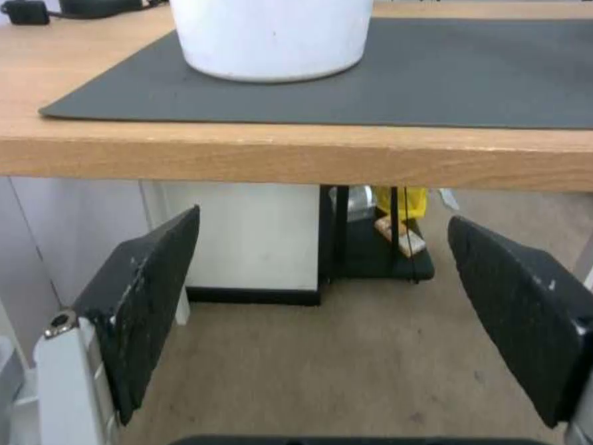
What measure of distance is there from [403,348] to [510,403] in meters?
0.313

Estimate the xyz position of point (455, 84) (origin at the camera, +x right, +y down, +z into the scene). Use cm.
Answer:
(15.0, -9.8, 30.6)

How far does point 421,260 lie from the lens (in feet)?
4.113

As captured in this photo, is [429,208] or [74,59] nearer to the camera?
[74,59]

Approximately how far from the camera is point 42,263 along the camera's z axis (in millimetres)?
1061

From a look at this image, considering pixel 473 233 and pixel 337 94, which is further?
pixel 337 94

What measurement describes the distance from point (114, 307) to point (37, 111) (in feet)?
0.858

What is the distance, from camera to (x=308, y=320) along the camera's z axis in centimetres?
113.9

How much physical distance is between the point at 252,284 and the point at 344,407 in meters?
0.455

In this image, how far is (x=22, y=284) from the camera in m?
0.989

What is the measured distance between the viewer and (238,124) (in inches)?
9.45

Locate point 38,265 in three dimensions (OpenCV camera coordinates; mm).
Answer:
(-837, 104, 1042)

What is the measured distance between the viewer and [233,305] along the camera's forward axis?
3.914ft

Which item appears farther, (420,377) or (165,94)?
(420,377)

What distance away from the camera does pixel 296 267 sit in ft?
3.762

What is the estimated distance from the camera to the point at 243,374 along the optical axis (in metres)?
0.996

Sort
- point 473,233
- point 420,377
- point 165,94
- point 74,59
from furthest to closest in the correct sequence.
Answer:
point 420,377, point 74,59, point 165,94, point 473,233

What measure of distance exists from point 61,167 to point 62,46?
0.888 ft

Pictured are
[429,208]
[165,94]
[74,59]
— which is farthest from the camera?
[429,208]

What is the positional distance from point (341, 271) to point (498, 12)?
30.84 inches

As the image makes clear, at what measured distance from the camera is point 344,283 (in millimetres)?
1275

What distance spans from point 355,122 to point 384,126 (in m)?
0.021

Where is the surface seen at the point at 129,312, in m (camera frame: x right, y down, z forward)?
(-0.043, 0.017, 0.084)
